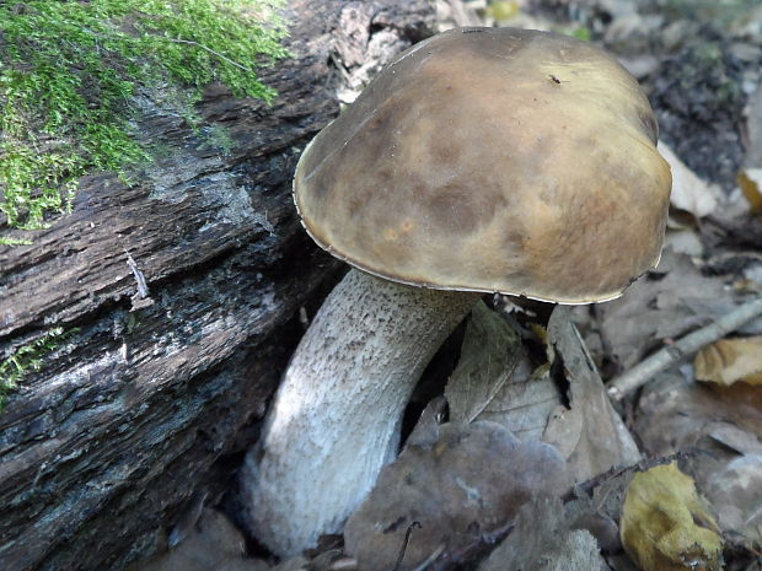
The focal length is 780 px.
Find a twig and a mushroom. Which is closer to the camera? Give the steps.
Twig: at (212, 52), depth ≈ 21.5 cm
Mushroom: at (447, 242), depth ≈ 16.5 cm
Depths: 16.5 < 21.5
Closer: mushroom
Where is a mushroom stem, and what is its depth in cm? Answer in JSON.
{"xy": [342, 407], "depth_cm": 21.7}
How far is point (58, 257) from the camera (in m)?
0.174
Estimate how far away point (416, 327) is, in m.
0.203
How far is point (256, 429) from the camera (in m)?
0.231
